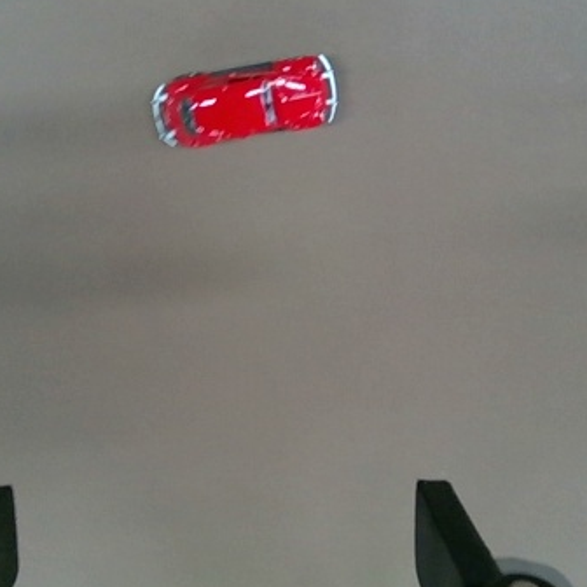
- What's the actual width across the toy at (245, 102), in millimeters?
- about 44 mm
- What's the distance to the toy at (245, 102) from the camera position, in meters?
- about 0.423 m
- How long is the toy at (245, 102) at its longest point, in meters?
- about 0.119 m
